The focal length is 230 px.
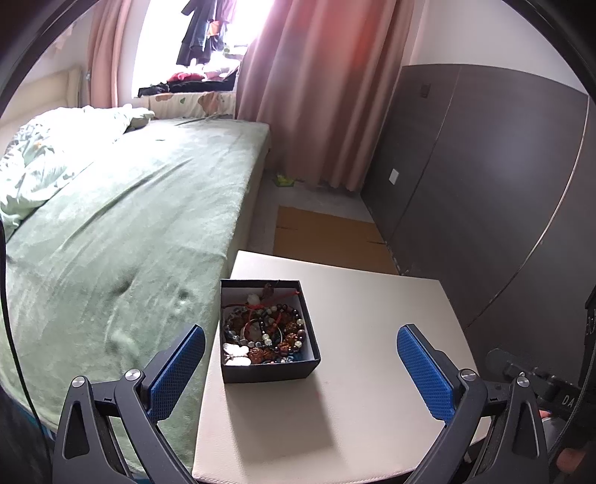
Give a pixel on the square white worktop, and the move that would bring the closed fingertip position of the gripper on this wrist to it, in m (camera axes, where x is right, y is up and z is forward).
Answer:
[372, 335], offset (0.113, -0.084, 0.200)

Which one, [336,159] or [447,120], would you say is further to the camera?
[336,159]

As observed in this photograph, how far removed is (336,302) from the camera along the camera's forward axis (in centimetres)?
36.7

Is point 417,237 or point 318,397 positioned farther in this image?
point 417,237

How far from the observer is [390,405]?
24.4 cm

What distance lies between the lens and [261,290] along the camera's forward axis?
0.297m

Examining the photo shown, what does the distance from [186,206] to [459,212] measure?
3.171 ft

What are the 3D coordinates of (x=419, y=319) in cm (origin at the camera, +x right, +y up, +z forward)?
(22.0, -11.2, 36.8)

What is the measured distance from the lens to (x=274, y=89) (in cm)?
122.2

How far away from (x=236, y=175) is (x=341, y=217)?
94.7 centimetres

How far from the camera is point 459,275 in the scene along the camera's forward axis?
28.98 inches

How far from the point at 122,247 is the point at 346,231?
3.975 feet

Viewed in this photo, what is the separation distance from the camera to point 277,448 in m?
0.184

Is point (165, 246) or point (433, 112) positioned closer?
point (165, 246)

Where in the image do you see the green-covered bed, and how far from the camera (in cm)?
(130, 231), 37.6 cm

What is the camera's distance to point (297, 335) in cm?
27.0

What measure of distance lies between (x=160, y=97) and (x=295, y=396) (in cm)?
203.9

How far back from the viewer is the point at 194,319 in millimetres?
286

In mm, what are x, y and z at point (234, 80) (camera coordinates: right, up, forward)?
(-488, 1324, 1268)

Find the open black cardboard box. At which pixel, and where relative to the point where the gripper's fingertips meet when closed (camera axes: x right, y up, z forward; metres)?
(268,368), offset (-0.031, -0.077, 0.083)
